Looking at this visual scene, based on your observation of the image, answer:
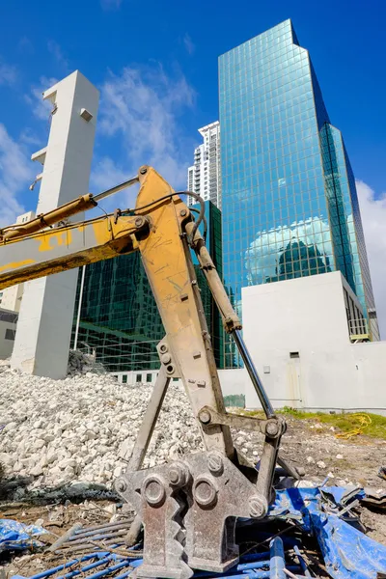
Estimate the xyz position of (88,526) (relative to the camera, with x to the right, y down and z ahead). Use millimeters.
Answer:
(-1333, 3016, 4590)

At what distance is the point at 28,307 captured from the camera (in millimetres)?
16141

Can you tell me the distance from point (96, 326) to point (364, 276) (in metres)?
34.1

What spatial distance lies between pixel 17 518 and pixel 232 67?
60216 millimetres

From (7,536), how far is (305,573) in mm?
3150

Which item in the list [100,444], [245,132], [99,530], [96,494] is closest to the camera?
[99,530]

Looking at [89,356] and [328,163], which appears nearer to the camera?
[89,356]

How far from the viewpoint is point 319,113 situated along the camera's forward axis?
1877 inches

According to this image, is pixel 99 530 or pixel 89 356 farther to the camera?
pixel 89 356

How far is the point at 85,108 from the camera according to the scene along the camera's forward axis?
1958 cm

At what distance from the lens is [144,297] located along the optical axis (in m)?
37.3

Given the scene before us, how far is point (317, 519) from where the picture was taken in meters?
3.51

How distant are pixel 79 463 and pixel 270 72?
179ft

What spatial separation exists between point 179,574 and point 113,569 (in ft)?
2.93

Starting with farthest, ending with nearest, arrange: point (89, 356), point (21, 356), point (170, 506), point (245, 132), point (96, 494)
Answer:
1. point (245, 132)
2. point (89, 356)
3. point (21, 356)
4. point (96, 494)
5. point (170, 506)

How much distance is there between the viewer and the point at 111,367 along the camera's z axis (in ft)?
117

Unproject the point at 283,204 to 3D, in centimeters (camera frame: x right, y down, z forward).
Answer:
(1079, -1021, 4312)

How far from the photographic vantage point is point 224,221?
46.7 meters

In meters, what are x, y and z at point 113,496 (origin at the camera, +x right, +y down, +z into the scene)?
(-1.25, 3.26, 5.68)

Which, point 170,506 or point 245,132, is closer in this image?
point 170,506

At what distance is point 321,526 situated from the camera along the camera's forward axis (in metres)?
3.40

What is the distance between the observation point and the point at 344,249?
44.6m

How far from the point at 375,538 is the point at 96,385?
32.9 feet
